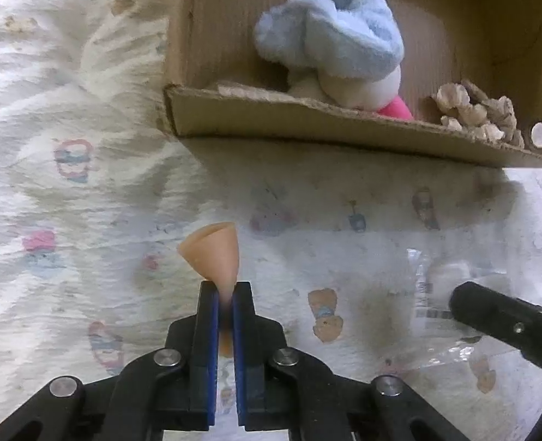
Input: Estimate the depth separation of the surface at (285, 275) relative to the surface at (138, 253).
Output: 0.9 inches
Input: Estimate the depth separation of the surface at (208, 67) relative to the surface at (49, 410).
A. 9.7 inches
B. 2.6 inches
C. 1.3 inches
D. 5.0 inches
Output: D.
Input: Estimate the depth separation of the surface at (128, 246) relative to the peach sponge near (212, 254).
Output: 1.0 inches
